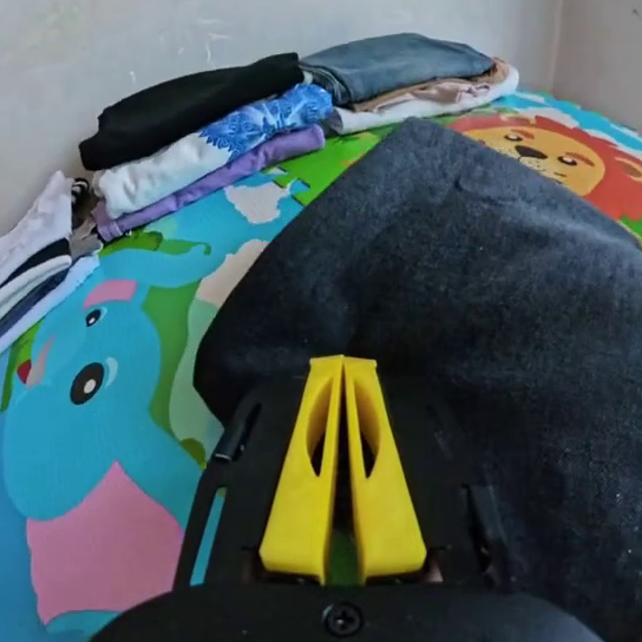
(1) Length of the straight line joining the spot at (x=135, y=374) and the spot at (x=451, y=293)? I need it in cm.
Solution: Looks like 32.0 cm.
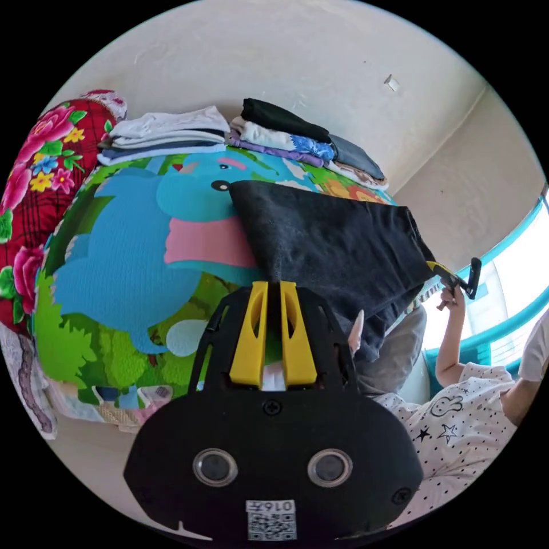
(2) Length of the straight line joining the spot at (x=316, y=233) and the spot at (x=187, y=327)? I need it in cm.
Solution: Looks like 31.5 cm.
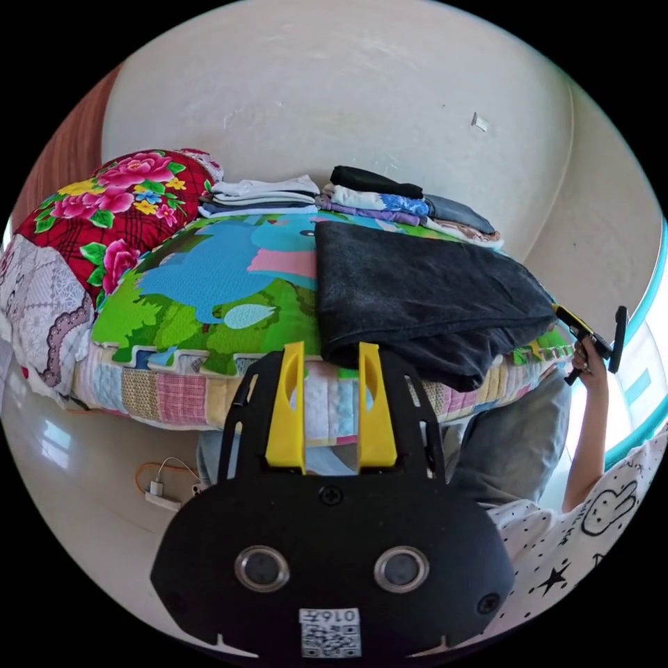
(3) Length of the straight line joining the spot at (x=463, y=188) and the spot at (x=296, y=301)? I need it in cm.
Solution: Looks like 150.2 cm.
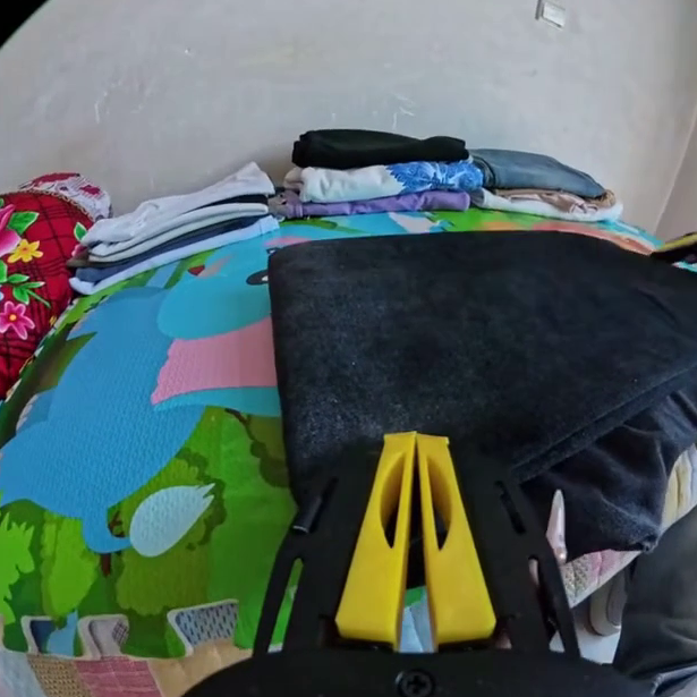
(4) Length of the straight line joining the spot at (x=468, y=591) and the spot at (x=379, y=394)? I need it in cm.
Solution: Looks like 17.7 cm.
